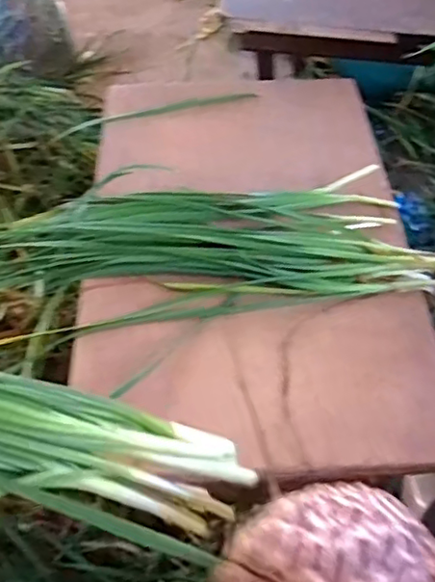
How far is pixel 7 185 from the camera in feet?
3.293

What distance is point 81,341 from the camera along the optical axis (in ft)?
1.975

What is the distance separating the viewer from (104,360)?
592mm

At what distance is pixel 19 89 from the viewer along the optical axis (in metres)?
1.087

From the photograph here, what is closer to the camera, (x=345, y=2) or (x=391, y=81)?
(x=345, y=2)

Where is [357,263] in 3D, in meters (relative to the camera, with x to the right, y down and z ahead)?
(0.143, -0.029, 0.629)

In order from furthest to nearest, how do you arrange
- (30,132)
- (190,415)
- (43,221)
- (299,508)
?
(30,132), (43,221), (190,415), (299,508)

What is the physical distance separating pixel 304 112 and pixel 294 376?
396 mm

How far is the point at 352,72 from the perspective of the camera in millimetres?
1266

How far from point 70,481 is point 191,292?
32.9cm

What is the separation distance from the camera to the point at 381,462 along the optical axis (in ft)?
1.732

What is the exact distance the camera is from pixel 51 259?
64.9cm

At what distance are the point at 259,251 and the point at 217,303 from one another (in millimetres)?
70

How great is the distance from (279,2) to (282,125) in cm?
19.9

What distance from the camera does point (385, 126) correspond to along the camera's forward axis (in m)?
1.263

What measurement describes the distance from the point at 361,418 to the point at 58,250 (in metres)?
0.343

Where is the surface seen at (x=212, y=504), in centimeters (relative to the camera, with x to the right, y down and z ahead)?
(-0.3, 11.4, 34.2)

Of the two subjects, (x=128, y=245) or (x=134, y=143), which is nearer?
(x=128, y=245)

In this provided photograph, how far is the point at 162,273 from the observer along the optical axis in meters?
0.625

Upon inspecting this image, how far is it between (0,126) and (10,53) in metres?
0.327

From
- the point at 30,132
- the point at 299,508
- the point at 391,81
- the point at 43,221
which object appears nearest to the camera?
the point at 299,508

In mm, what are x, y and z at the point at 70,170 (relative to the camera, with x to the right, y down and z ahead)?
(-260, -214, 1072)

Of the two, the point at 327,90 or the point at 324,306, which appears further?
the point at 327,90
